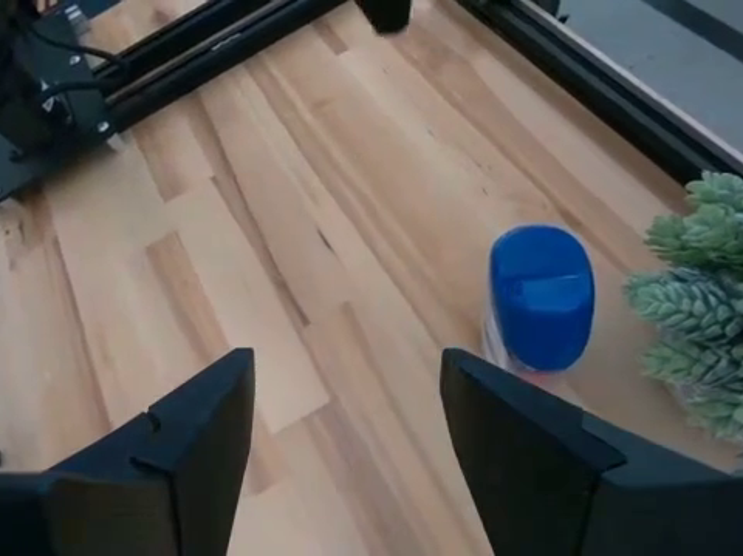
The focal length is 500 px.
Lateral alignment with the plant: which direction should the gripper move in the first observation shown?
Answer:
right
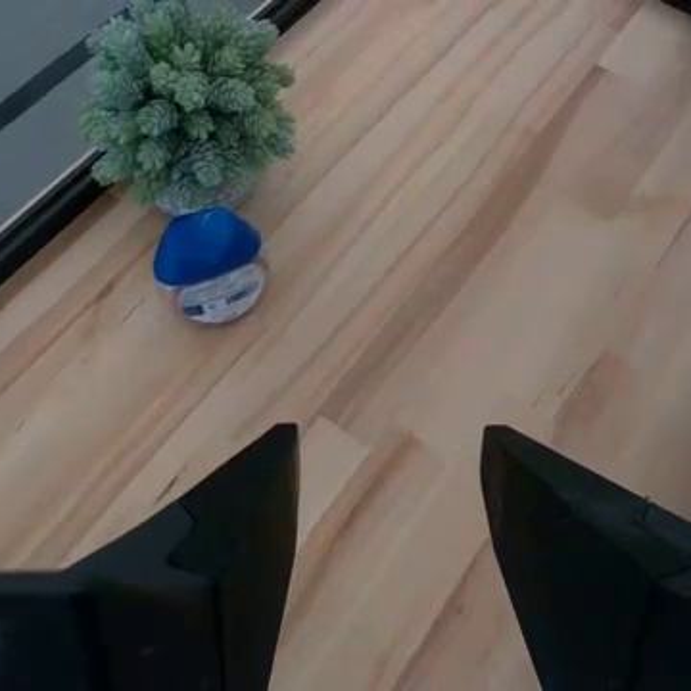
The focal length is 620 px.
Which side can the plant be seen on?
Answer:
left
